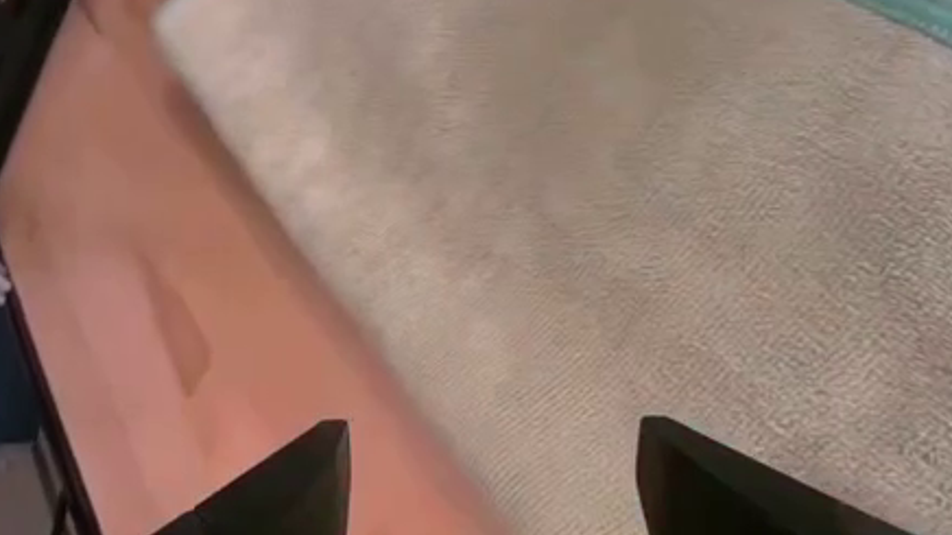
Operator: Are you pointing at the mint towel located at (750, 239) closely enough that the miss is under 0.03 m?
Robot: no
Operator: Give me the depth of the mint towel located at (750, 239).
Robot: ~0.184 m
